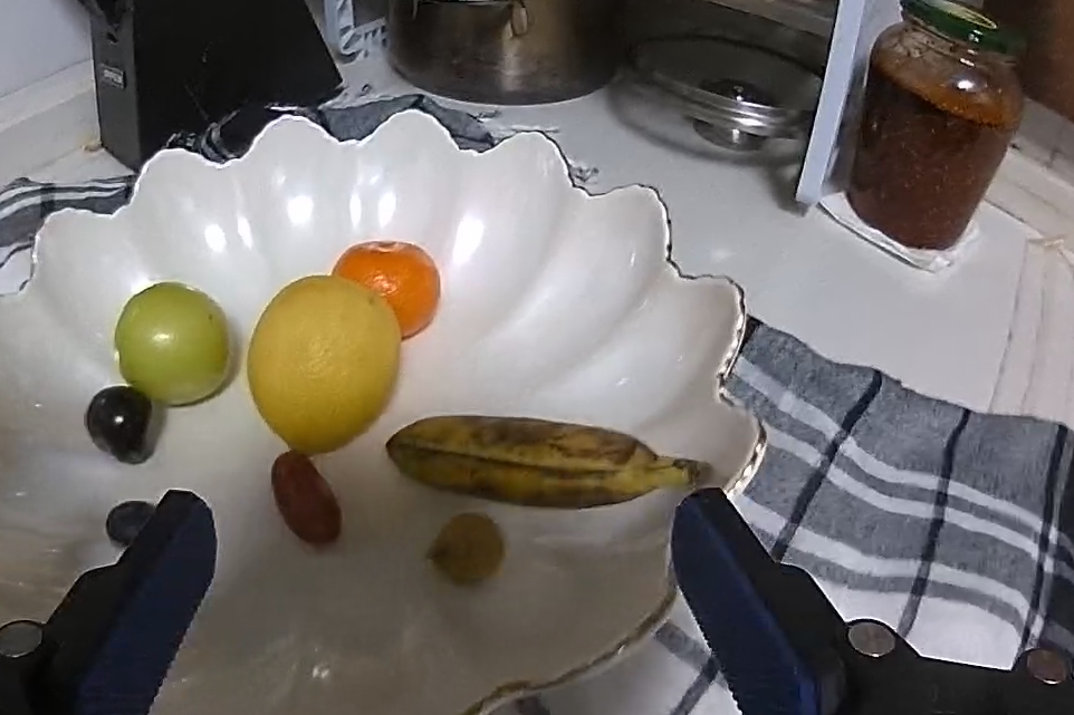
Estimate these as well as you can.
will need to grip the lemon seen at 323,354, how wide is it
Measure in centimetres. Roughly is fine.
~5 cm
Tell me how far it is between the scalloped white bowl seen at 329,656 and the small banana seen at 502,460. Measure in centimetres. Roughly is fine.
~8 cm
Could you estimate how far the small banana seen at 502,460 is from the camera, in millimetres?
~212 mm
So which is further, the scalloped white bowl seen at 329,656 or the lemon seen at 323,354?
The lemon
